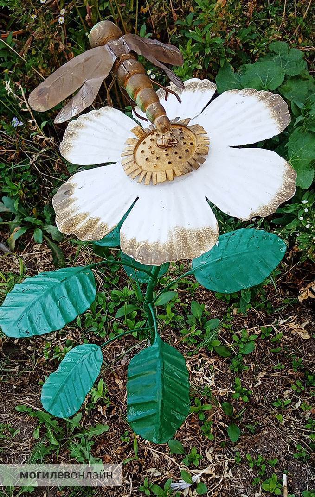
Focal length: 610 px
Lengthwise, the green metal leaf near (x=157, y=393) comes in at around 0.228 metres.
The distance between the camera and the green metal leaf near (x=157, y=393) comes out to 1.309 metres.
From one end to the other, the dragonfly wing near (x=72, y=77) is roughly 0.160 metres.
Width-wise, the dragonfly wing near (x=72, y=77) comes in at 0.045 metres.
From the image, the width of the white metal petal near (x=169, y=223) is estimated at 0.174 metres.
